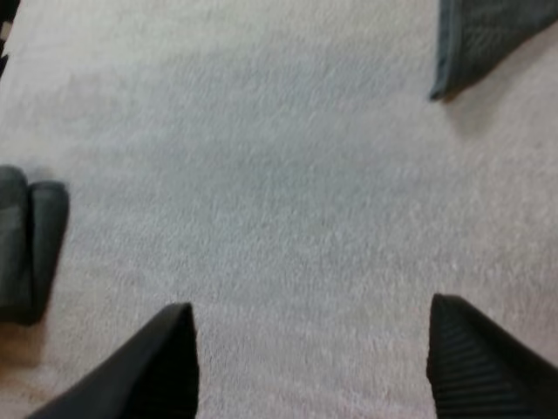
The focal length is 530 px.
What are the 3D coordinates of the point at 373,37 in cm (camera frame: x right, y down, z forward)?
(7.6, -15.5, 46.2)

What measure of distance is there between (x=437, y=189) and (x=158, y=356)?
32.8cm

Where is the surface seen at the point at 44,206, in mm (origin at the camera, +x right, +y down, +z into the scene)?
(-252, -12, 559)

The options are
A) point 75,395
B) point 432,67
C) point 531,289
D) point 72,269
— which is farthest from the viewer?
point 72,269

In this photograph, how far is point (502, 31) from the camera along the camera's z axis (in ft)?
1.297

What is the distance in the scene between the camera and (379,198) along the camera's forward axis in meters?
0.408

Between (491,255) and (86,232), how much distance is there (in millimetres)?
400

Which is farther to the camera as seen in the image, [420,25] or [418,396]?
[420,25]

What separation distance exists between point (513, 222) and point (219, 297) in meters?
0.238

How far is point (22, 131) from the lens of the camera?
677 mm

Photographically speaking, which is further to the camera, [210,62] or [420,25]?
[210,62]

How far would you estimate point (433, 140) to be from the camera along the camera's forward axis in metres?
0.403

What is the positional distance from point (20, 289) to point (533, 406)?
21.32 inches

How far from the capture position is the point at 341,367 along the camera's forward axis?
0.379m

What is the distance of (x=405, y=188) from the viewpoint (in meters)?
0.401

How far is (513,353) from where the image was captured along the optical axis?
0.299 ft

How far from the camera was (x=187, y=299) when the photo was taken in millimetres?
466

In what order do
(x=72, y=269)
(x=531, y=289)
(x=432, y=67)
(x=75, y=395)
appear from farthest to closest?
(x=72, y=269) > (x=432, y=67) > (x=531, y=289) > (x=75, y=395)

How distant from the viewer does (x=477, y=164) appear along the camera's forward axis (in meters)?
0.380

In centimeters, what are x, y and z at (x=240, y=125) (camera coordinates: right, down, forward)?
(-4.3, -8.8, 50.4)

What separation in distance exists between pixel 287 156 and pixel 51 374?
31.0cm

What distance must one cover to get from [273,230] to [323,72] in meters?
0.150
